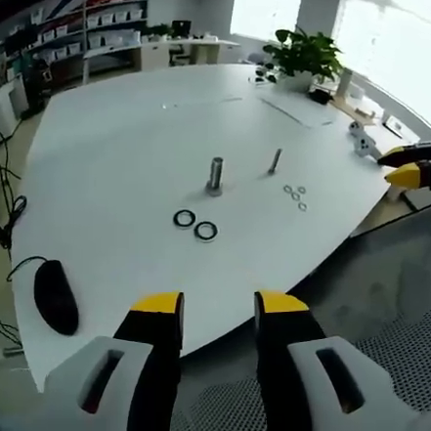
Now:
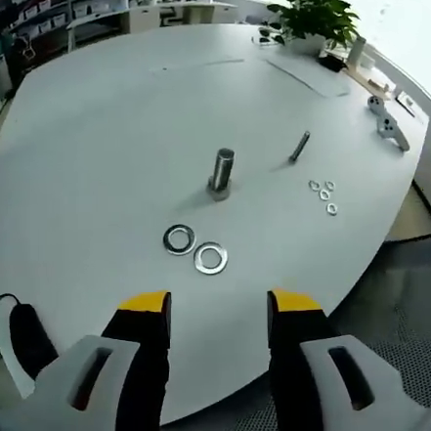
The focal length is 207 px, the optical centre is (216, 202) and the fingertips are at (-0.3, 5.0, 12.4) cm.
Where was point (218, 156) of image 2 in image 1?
[212, 162]
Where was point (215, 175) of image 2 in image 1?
[211, 178]
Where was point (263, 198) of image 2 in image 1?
[247, 196]
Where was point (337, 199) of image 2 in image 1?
[308, 199]
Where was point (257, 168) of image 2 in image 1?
[244, 177]
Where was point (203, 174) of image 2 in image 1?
[203, 180]
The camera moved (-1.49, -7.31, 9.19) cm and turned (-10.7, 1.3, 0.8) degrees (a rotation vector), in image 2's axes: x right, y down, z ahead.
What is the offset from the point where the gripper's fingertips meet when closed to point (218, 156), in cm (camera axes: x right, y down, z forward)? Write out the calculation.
Match in image 1: (212, 162)
Lens distortion: small
Without the rotation = (212, 162) rotated by (10.7, -1.3, -0.8) degrees = (206, 120)
Parallax in y = 120 - 156 = -36 px
Pixels from centre = 120 - 202 = -82 px
Depth = (focal length * move down - pixels from centre * move ahead) / parallax = (207 * (-7.31) - (-82) * 9.19) / (-36) = (-1513.17 - (-753.58)) / (-36) = -759.59 / (-36) = 21.1 cm
Right of the camera = (x - centre x) * depth / focal length = (218 - 216) * 21.1 / 207 = 0.2 cm
Down from the camera = (y - centre y) * depth / focal length = (156 - 202) * 21.1 / 207 = -4.7 cm
From the fingertips = (right, down, depth) - fingertips = (0.2, -4.7, 21.1) - (-0.3, 5.0, 12.4) = (0.5, -9.7, 8.7) cm
Between the fingers? no
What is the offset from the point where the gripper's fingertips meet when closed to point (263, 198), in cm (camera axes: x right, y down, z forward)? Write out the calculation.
Match in image 1: (247, 196)
Lens distortion: small
Without the rotation = (247, 196) rotated by (10.7, -1.3, -0.8) degrees = (243, 156)
Parallax in y = 156 - 198 = -42 px
Pixels from centre = 156 - 202 = -46 px
Depth = (focal length * move down - pixels from centre * move ahead) / parallax = (207 * (-7.31) - (-46) * 9.19) / (-42) = (-1513.17 - (-422.74)) / (-42) = -1090.43 / (-42) = 26.0 cm
Right of the camera = (x - centre x) * depth / focal length = (263 - 216) * 26.0 / 207 = 5.9 cm
Down from the camera = (y - centre y) * depth / focal length = (198 - 202) * 26.0 / 207 = -0.5 cm
From the fingertips = (right, down, depth) - fingertips = (5.9, -0.5, 26.0) - (-0.3, 5.0, 12.4) = (6.2, -5.5, 13.6) cm
Between the fingers? no
